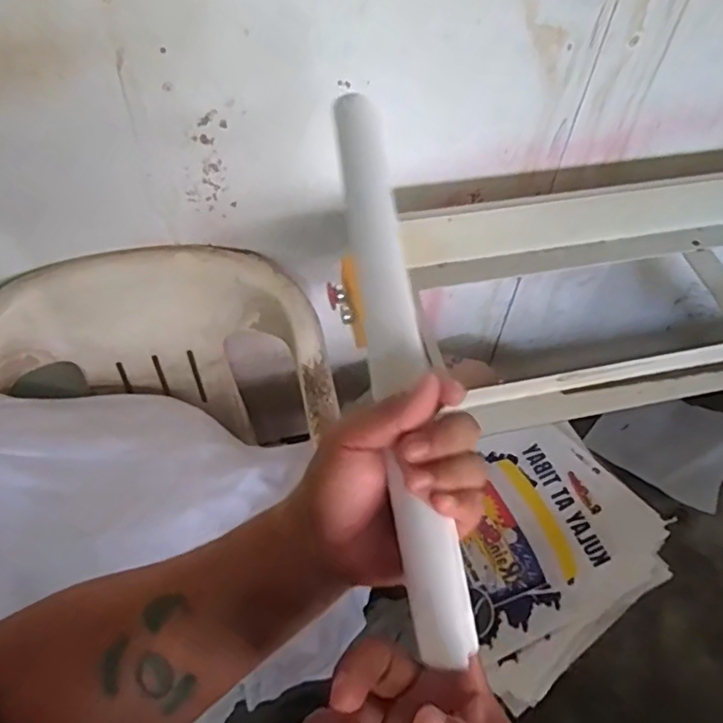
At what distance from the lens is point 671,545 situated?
1.460 metres

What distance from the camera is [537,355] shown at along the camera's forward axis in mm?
1383

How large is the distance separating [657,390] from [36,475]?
84.5 centimetres

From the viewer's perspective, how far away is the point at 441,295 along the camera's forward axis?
1162mm

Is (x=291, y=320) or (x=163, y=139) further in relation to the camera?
(x=291, y=320)

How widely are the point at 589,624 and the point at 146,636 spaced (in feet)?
2.565

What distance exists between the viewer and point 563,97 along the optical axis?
85.6 cm

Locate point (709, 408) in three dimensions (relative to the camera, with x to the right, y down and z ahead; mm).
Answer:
(882, 120, 1506)

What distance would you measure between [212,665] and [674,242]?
0.953 m

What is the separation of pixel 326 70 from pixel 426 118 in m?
0.155

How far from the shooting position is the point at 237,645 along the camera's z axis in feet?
1.031

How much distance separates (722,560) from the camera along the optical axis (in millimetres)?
1401

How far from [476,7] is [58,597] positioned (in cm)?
75.4

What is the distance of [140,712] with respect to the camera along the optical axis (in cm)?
30.0

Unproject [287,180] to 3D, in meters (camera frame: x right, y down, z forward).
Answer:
(-0.106, -0.259, 0.853)

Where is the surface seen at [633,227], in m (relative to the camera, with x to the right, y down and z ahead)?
(0.434, -0.214, 0.950)

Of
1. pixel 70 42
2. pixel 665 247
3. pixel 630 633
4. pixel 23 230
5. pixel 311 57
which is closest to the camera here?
pixel 70 42

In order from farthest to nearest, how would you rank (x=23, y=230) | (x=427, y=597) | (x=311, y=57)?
(x=23, y=230) → (x=311, y=57) → (x=427, y=597)

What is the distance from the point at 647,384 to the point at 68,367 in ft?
2.818

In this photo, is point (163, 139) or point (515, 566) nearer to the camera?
point (163, 139)

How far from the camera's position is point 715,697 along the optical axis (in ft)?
4.109

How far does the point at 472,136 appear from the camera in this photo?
2.842 ft

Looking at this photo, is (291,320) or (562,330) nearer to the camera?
(291,320)
